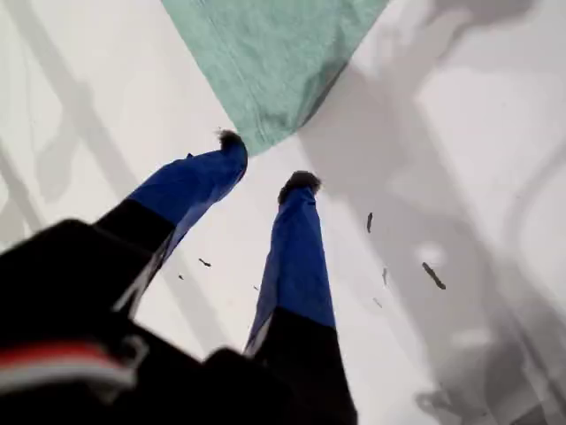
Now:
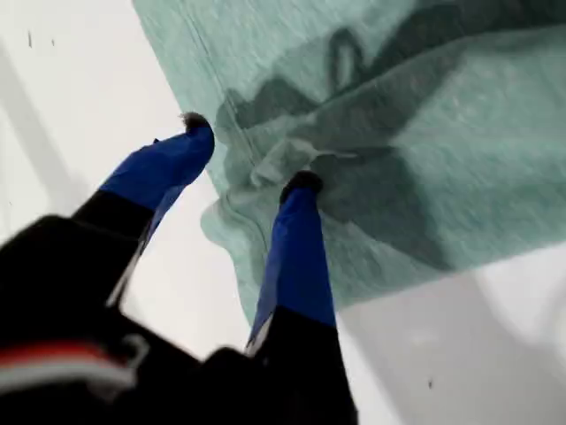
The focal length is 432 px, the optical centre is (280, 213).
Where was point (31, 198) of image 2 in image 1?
[51, 100]
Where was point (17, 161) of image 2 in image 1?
[41, 71]
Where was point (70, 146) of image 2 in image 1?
[81, 41]
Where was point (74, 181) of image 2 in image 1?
[84, 69]
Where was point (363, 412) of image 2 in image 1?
[282, 165]
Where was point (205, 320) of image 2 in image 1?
[179, 147]
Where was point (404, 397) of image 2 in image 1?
[302, 138]
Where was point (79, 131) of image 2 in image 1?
[88, 25]
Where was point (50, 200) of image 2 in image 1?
[66, 94]
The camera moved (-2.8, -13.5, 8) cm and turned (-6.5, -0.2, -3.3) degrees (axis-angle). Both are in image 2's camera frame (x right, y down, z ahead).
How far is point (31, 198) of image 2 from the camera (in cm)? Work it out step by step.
Same point in image 1: (51, 100)
Lens distortion: small
Without the rotation = (51, 100) rotated by (6.5, 0.2, 3.3) degrees = (53, 32)
Parallax in y = 32 - 198 = -166 px
Pixels from centre = 32 - 213 = -181 px
Depth = (focal length * move down - pixels from centre * move ahead) / parallax = (432 * (-13.5) - (-181) * 8) / (-166) = (-5832 - (-1448)) / (-166) = -4384 / (-166) = 26.4 cm
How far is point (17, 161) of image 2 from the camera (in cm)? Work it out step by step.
Same point in image 1: (41, 71)
Lens distortion: small
Without the rotation = (41, 71) rotated by (6.5, 0.2, 3.3) degrees = (42, 0)
Parallax in y = 0 - 161 = -161 px
Pixels from centre = 0 - 213 = -213 px
Depth = (focal length * move down - pixels from centre * move ahead) / parallax = (432 * (-13.5) - (-213) * 8) / (-161) = (-5832 - (-1704)) / (-161) = -4128 / (-161) = 25.6 cm
